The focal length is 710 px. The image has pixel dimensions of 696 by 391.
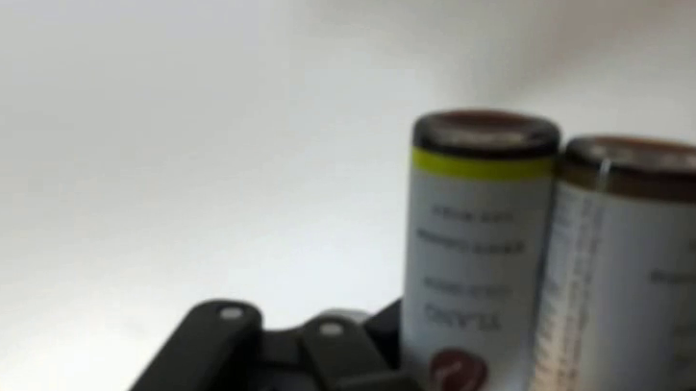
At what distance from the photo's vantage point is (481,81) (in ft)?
0.609

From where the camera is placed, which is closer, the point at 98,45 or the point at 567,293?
the point at 567,293

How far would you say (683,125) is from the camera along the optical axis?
18.0 centimetres

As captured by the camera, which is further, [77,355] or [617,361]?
[77,355]

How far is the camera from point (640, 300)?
100 mm

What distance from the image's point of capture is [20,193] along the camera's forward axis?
23.4cm

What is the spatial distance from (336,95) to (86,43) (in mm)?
74

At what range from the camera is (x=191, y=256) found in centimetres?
23.3

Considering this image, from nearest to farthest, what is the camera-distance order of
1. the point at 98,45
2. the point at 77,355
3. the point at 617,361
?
the point at 617,361 < the point at 98,45 < the point at 77,355

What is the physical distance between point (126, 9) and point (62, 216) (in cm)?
8.0

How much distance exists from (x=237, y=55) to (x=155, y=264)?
0.274ft

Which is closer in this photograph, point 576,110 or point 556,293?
point 556,293

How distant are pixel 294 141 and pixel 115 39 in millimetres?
58

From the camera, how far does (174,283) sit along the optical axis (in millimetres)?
240

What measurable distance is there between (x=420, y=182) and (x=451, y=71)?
3.32 inches

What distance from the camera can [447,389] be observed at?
10.0cm

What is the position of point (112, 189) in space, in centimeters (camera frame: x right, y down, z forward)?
(-7.6, -0.2, 22.6)

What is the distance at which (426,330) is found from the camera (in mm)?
112

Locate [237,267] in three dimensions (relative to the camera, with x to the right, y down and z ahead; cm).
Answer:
(-3.7, 2.4, 23.2)

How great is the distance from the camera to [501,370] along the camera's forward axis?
0.358 feet

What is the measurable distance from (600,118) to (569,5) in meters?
0.031

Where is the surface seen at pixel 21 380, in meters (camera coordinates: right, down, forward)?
(-0.133, 0.076, 0.282)

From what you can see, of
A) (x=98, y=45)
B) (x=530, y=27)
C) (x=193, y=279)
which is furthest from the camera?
(x=193, y=279)
